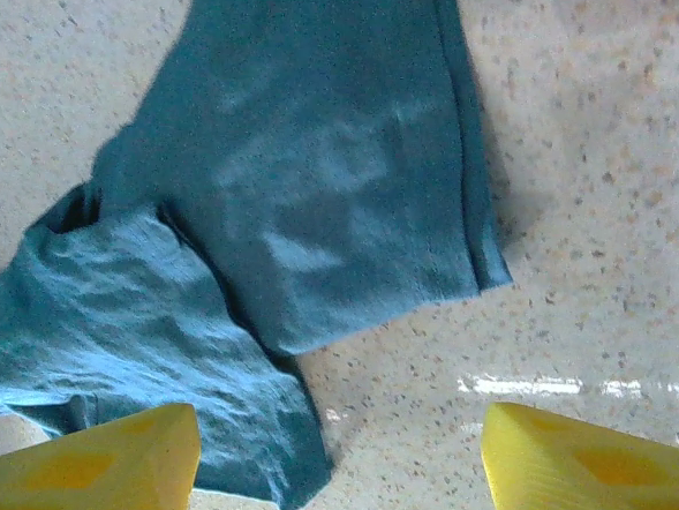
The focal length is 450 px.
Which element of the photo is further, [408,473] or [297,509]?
[297,509]

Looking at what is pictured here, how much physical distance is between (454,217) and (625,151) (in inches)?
2.12

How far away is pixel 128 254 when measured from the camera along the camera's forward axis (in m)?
0.192

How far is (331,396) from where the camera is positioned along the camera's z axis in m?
0.214

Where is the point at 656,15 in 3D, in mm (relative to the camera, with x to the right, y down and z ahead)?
(88, -67, 126)

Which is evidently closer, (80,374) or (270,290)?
(270,290)

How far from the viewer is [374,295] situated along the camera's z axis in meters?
0.172

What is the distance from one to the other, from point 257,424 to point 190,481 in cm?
15.6

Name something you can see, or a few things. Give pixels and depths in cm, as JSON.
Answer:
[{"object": "slate-blue t-shirt", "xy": [318, 172], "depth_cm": 16.9}]

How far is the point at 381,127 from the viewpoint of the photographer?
15.6 centimetres

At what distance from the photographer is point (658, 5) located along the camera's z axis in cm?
12.5

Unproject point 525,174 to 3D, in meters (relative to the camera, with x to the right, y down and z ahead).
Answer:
(0.062, -0.027, 0.152)

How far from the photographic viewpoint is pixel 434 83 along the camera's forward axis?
0.494ft

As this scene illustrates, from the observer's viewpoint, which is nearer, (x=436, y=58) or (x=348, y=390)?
(x=436, y=58)

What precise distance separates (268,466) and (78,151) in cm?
20.7

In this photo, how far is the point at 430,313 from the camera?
0.180 meters

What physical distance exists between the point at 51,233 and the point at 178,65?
0.099m

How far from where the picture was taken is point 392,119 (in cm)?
15.5
